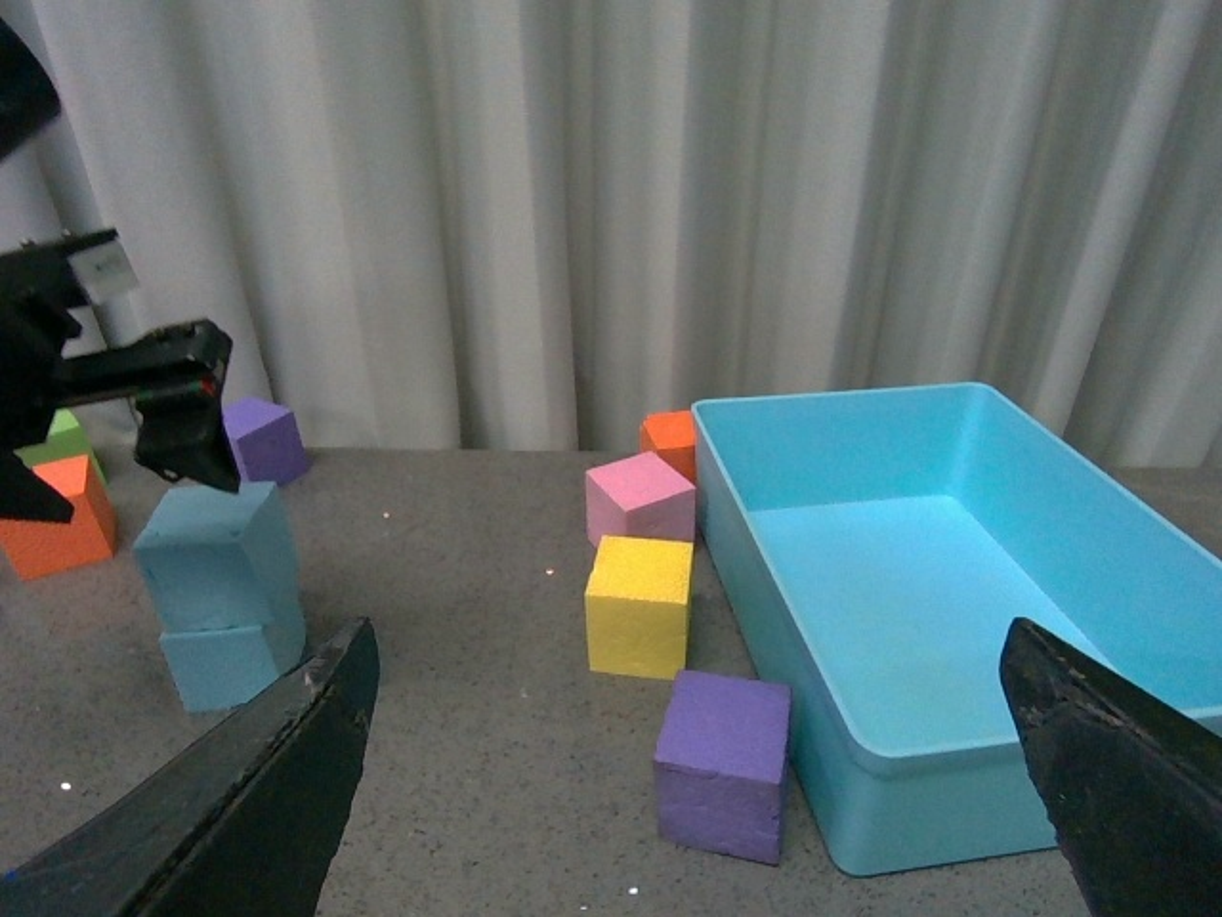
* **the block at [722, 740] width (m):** 0.059
